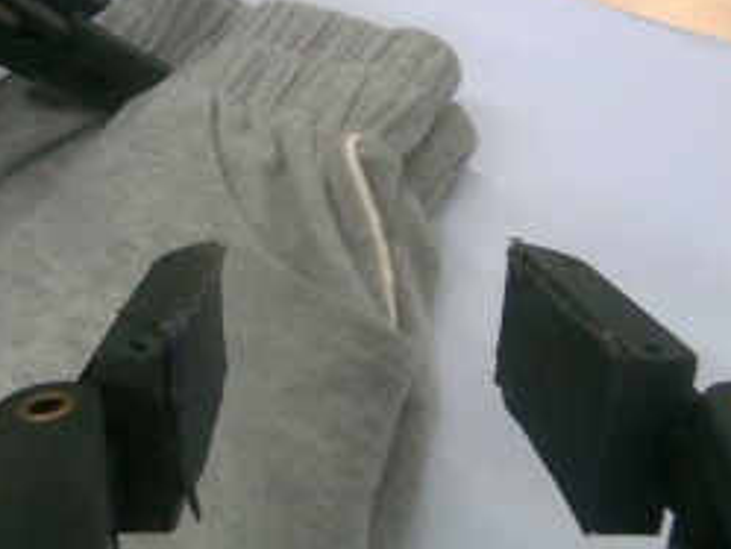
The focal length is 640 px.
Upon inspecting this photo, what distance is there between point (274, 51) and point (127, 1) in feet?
0.178

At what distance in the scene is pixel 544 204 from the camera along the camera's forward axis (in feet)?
0.713

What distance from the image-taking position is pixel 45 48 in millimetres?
174

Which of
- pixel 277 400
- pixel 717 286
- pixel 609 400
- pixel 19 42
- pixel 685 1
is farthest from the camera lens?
pixel 685 1

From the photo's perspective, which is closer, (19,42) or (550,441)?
(550,441)

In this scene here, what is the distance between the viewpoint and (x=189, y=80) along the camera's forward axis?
198 mm

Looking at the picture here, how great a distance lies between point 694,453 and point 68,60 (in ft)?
0.609

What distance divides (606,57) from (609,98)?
0.92 inches

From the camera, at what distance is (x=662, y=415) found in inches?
2.93

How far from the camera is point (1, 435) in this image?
0.193ft

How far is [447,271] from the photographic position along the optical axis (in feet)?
0.665

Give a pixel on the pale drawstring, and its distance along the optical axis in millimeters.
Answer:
(374, 215), 163 millimeters

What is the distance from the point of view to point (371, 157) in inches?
6.54

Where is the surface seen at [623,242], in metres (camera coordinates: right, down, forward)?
(0.081, -0.010, 0.210)

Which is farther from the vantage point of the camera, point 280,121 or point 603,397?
point 280,121

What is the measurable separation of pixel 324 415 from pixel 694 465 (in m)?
0.083

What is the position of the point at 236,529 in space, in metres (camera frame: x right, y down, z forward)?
(-0.027, 0.052, 0.131)

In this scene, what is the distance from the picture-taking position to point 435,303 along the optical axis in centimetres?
19.7
